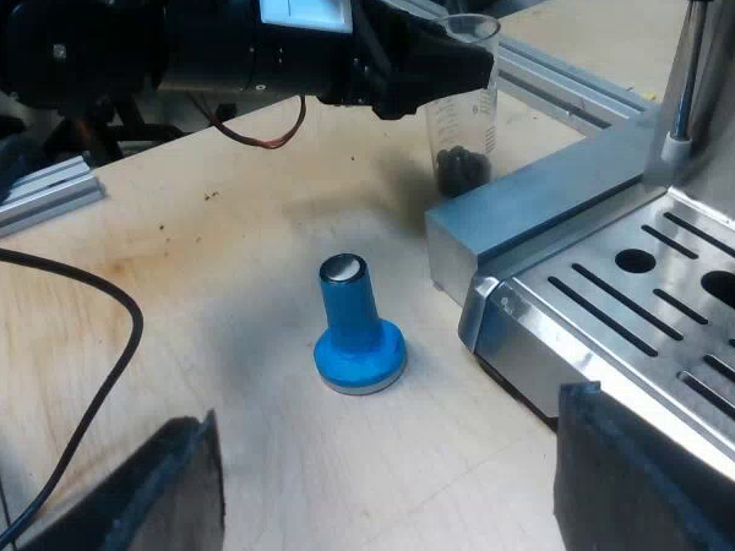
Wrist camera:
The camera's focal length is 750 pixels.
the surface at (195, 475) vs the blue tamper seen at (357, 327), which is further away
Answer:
The blue tamper seen at (357, 327) sits farther back.
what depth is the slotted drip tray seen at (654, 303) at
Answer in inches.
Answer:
Estimated at 13.6 in.
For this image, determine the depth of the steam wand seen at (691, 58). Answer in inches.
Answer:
Somewhere near 14.0 in.
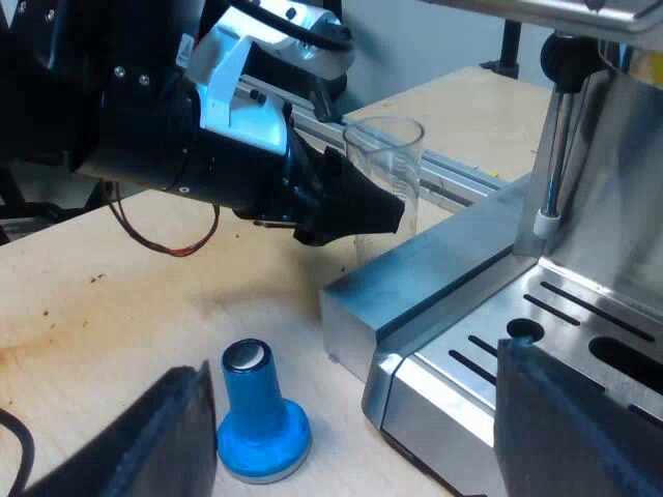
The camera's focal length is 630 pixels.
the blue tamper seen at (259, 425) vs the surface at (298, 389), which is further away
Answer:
The surface at (298, 389) sits farther back.
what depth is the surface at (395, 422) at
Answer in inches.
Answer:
Estimated at 12.9 in.
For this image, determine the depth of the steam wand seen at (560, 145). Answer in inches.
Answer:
Somewhere near 12.9 in.
